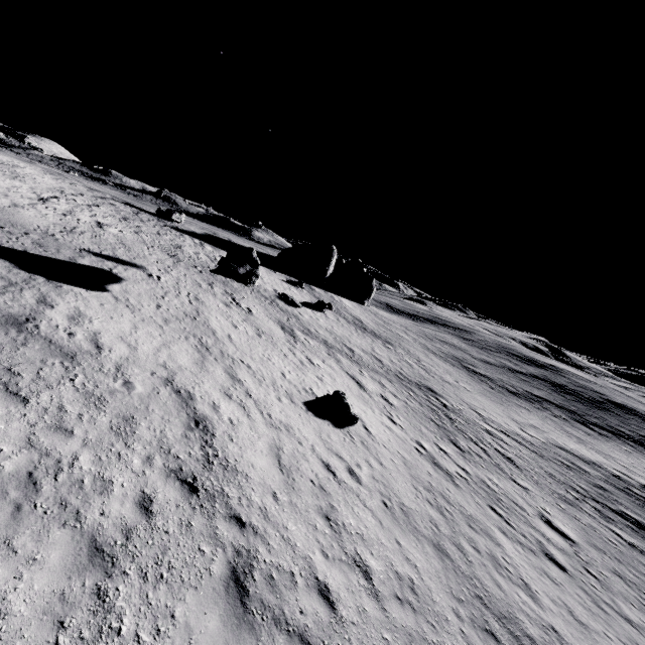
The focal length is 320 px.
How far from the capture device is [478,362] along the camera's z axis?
53.6 m

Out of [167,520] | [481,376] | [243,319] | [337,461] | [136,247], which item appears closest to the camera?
[167,520]

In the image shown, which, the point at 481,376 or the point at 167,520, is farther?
the point at 481,376

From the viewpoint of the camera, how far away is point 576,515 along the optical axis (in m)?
17.2

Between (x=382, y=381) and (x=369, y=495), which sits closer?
(x=369, y=495)

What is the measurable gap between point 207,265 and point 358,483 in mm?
21752

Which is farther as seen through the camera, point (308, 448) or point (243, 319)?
point (243, 319)

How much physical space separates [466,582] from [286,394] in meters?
8.59

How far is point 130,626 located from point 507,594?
33.8ft

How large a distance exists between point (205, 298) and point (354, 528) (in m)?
15.0

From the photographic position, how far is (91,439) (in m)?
7.09

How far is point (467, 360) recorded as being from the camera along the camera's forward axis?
170 ft

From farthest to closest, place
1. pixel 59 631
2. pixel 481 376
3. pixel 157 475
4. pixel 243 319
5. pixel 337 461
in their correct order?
pixel 481 376
pixel 243 319
pixel 337 461
pixel 157 475
pixel 59 631

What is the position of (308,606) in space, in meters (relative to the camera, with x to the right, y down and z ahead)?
(-0.27, 5.63, 6.40)

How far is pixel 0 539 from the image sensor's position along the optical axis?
4.84 meters

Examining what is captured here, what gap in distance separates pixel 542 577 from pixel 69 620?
1382cm

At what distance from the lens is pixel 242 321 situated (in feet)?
63.3

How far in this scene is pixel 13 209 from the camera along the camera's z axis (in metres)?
16.4

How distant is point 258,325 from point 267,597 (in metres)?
15.4

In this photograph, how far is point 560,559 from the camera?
1269 centimetres

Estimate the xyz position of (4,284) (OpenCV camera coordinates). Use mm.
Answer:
(-10260, -1219, 10406)

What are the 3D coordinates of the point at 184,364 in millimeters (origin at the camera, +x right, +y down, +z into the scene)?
(-5045, 1534, 11828)

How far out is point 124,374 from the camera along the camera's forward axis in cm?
959
